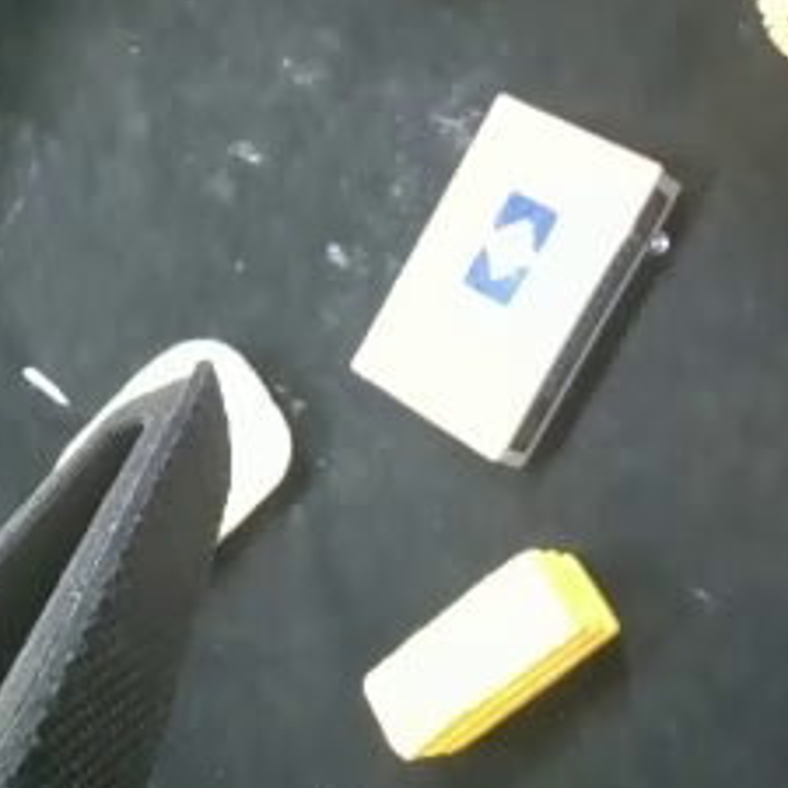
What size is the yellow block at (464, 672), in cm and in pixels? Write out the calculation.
Physical size ≈ 7.2 cm
Edge pixels: (384, 733), (591, 578)
Size in the image = √((591 − 384)² + (733 − 578)²) = 259 px
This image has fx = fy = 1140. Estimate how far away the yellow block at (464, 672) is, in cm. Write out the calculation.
Depth = focal length × physical size / size in the image = 1140 × 7.2 / 259 = 31.7 cm
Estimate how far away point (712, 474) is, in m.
0.324
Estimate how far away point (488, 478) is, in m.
0.354
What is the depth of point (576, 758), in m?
0.328
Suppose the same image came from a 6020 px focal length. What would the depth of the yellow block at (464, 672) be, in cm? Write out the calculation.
Depth = focal length × physical size / size in the image = 6020 × 7.2 / 259 = 167.4 cm
